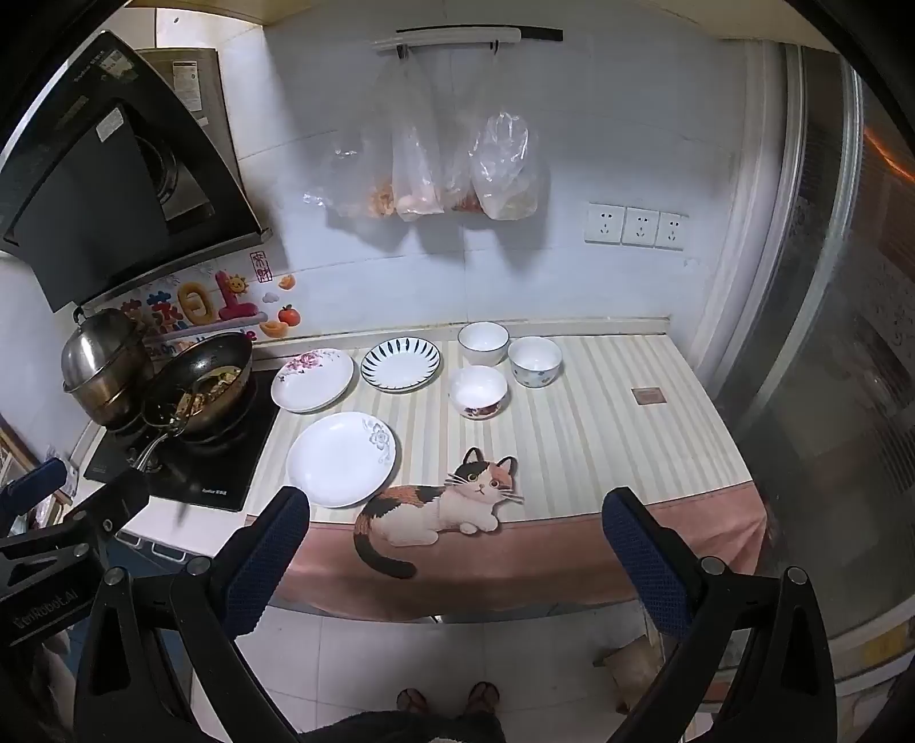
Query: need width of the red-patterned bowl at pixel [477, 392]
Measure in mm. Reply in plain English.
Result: The span of the red-patterned bowl at pixel [477, 392] from edge to edge is 116 mm.
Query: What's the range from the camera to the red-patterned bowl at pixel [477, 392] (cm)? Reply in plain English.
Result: The range from the camera to the red-patterned bowl at pixel [477, 392] is 71.3 cm.
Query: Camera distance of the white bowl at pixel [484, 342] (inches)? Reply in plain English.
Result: From the viewpoint of this photo, the white bowl at pixel [484, 342] is 31.5 in away.
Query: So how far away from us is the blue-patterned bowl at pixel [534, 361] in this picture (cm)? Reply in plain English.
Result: The z-distance from the camera to the blue-patterned bowl at pixel [534, 361] is 74.7 cm.
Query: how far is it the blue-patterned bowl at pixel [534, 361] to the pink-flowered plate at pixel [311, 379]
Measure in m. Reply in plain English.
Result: The distance of the blue-patterned bowl at pixel [534, 361] from the pink-flowered plate at pixel [311, 379] is about 0.520 m.
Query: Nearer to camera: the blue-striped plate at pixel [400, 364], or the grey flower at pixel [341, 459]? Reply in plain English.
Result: Of the blue-striped plate at pixel [400, 364] and the grey flower at pixel [341, 459], nearest the camera position is the grey flower.
